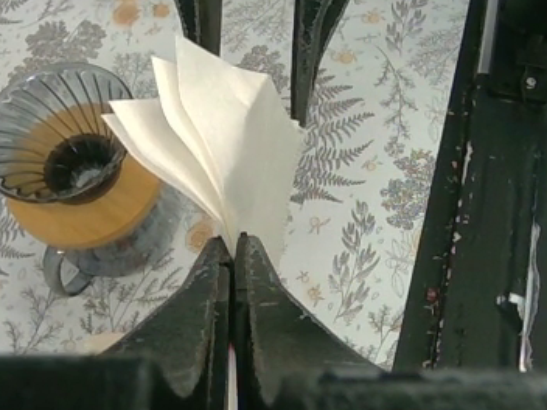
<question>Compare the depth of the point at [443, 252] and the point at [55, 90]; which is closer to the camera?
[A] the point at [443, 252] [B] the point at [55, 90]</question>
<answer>B</answer>
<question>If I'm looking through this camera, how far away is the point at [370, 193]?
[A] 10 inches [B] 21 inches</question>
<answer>B</answer>
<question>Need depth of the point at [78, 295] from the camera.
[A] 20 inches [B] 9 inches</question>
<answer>A</answer>
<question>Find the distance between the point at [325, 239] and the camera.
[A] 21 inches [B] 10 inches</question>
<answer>A</answer>
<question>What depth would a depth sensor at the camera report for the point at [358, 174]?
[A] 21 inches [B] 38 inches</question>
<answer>A</answer>
